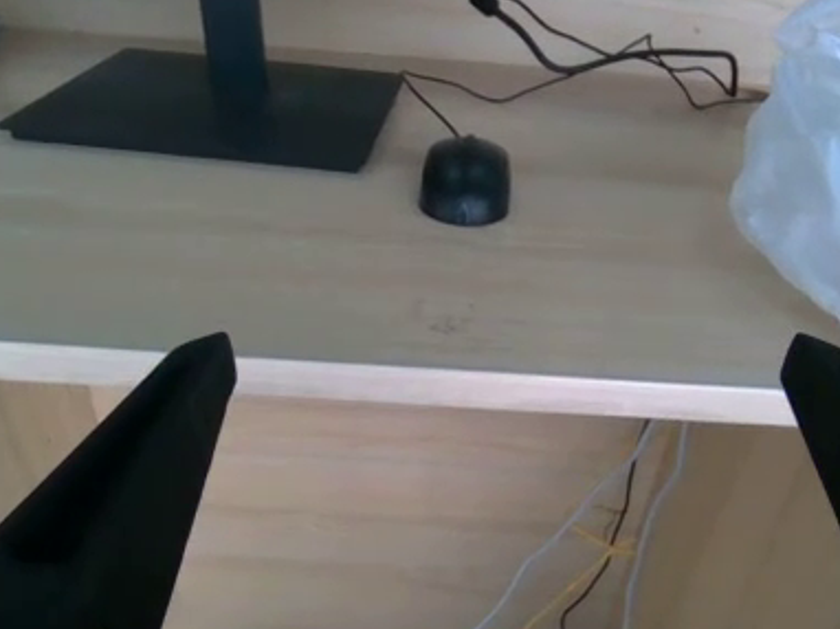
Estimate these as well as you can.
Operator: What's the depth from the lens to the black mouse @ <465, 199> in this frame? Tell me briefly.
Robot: Roughly 38 centimeters from the viewpoint.
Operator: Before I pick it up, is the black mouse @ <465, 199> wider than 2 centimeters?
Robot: yes
